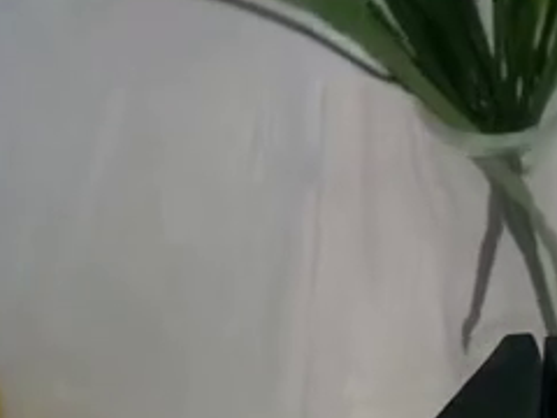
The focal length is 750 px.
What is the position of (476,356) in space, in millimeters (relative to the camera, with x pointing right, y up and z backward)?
(85, -64, -316)

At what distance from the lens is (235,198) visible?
1.394ft

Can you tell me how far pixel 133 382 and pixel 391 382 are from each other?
0.115 m

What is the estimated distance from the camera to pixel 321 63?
49.4 centimetres

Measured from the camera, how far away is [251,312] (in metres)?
0.366

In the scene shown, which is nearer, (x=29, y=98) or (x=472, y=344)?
(x=472, y=344)

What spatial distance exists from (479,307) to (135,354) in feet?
0.520

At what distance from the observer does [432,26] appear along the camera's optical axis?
176 millimetres

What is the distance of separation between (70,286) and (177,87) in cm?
16.0

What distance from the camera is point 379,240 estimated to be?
0.378m

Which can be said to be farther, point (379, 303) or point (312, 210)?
point (312, 210)

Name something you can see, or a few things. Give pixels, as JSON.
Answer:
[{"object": "vase", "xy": [509, 166]}]

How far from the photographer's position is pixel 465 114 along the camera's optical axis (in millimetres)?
189

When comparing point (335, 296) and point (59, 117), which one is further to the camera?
point (59, 117)

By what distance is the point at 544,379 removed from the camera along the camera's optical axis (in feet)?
0.281

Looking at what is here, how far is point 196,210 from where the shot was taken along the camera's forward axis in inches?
16.73

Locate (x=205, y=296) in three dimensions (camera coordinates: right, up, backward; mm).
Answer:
(-33, -42, -380)

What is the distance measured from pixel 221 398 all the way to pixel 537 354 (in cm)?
25.7
